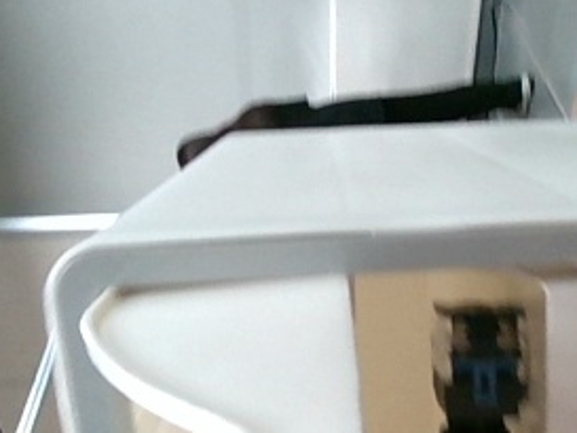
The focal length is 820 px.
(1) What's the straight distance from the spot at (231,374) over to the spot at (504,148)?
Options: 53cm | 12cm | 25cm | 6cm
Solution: 25cm
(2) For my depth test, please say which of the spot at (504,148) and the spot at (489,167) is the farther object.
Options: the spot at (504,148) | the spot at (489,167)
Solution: the spot at (504,148)
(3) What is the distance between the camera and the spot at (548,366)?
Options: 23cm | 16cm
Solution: 23cm
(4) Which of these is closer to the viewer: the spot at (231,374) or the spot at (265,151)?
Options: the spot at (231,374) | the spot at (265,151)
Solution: the spot at (231,374)
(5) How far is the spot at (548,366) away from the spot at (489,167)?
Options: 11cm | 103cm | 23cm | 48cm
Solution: 11cm
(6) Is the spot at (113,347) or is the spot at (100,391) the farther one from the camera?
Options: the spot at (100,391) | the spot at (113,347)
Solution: the spot at (100,391)
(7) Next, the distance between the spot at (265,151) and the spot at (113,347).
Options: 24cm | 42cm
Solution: 24cm
